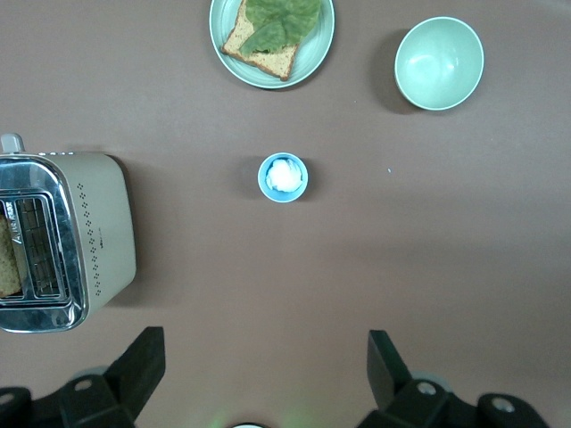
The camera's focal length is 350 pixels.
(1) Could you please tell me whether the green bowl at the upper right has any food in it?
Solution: No, it is empty.
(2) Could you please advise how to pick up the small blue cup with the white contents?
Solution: Gently, keeping it upright.
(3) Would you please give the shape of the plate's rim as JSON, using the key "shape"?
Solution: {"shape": "round"}
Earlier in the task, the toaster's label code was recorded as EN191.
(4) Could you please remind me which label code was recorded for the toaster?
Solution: The label code recorded for the toaster was EN191.
(5) What is the fingertip distance to the spot at (283,176) in inches? Tell me briefly.
Solution: Measured from the fingertips, the spot at (283,176) is 17.7in away.
